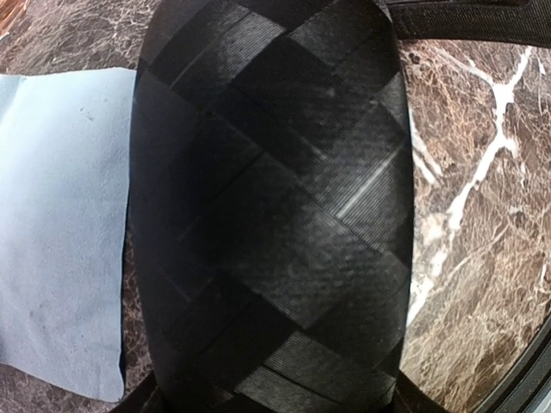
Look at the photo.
- does the light blue cloth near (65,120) fall within 7.8 cm of gripper tips
Yes or no?
= no
